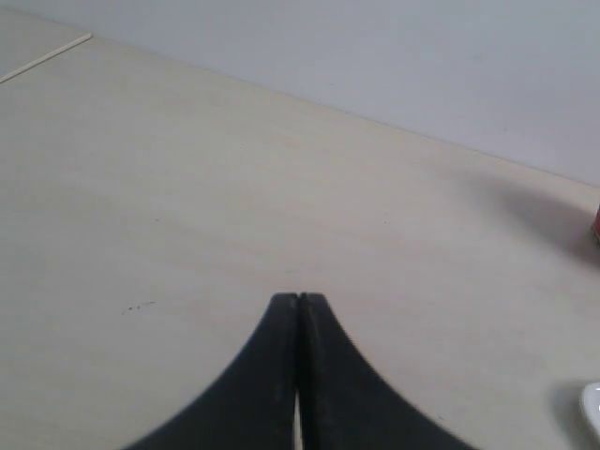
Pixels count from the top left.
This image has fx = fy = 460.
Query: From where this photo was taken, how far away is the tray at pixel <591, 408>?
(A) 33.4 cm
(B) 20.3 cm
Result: A
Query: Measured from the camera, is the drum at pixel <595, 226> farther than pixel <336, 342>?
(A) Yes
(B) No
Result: A
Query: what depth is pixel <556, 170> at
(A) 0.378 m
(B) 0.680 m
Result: B
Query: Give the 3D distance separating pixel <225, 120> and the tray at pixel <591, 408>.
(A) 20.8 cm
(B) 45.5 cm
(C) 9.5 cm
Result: B
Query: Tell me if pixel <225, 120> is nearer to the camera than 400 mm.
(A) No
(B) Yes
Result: A
